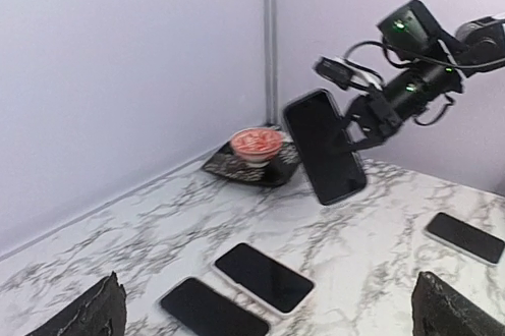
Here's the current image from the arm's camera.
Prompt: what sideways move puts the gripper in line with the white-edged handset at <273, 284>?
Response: Right 1.0 cm.

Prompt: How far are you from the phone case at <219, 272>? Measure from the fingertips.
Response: 41.6 cm.

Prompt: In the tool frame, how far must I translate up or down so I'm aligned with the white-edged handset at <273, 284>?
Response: Down 30.1 cm.

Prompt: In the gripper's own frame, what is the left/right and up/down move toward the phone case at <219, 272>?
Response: Left 6.8 cm, then down 30.9 cm.

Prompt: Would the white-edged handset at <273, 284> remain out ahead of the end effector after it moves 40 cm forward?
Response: No.

